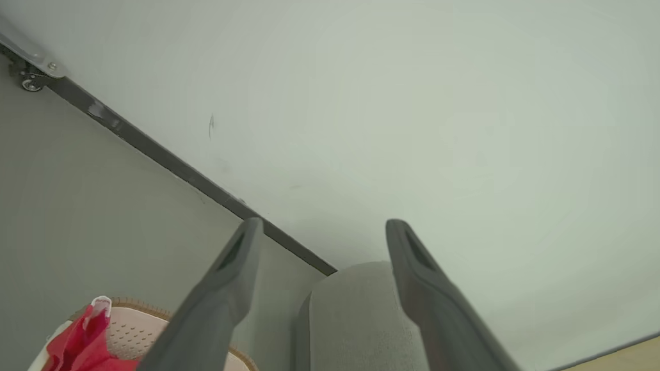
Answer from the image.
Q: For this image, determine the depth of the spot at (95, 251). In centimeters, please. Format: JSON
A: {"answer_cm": 54.6}
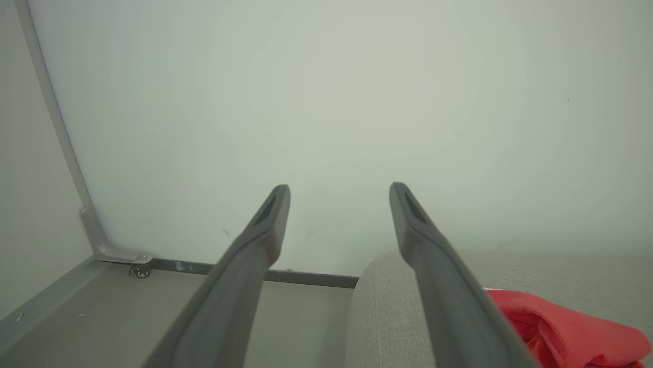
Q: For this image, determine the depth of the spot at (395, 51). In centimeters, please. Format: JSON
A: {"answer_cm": 53.0}
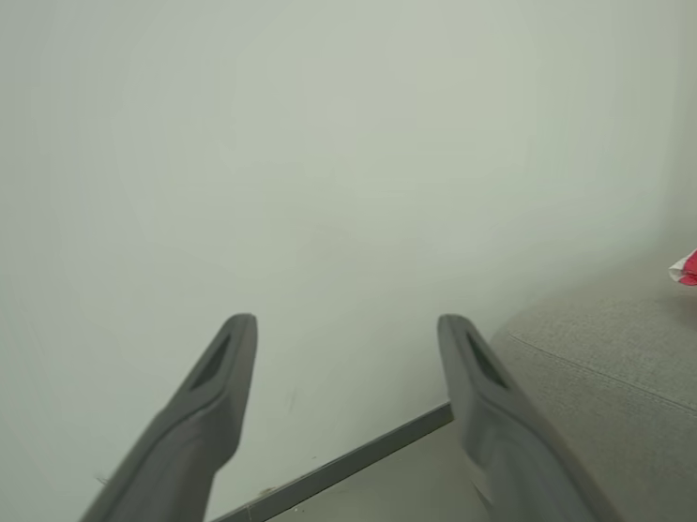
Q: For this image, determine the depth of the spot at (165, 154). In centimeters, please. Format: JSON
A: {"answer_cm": 54.2}
